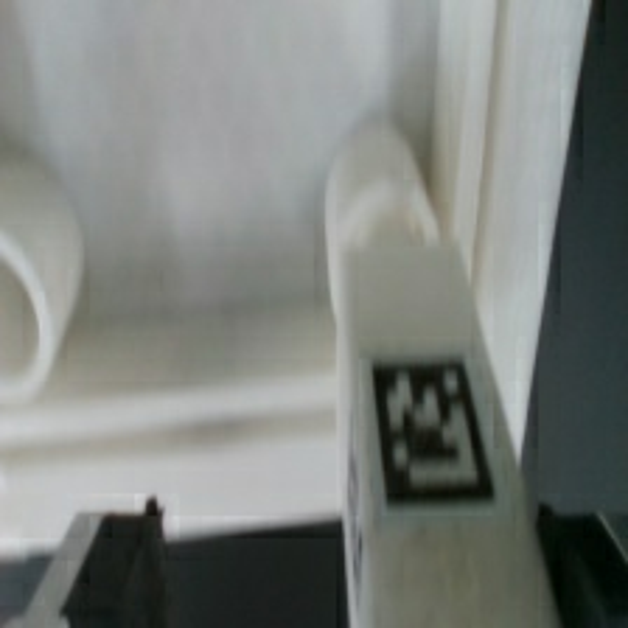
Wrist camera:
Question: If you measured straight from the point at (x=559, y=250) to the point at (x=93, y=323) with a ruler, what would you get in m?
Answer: 0.172 m.

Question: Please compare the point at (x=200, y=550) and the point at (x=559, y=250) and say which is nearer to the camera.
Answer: The point at (x=559, y=250).

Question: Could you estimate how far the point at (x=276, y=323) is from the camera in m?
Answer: 0.158 m.

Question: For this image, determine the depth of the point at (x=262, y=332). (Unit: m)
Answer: 0.156 m.

